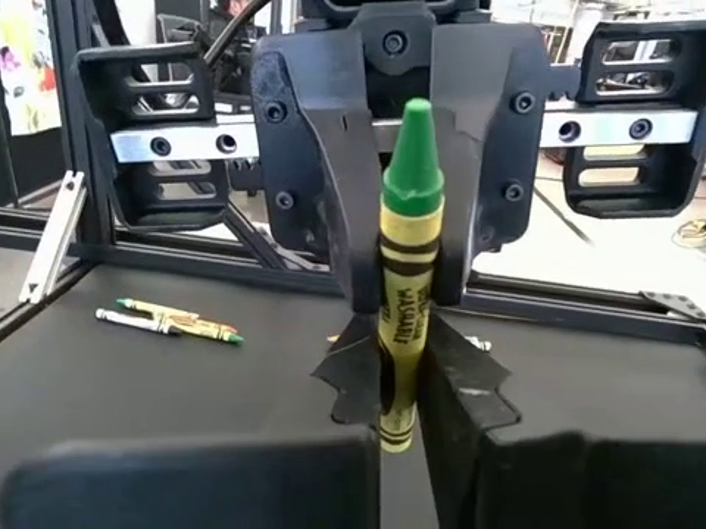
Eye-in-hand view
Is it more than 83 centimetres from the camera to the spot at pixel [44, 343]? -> nope
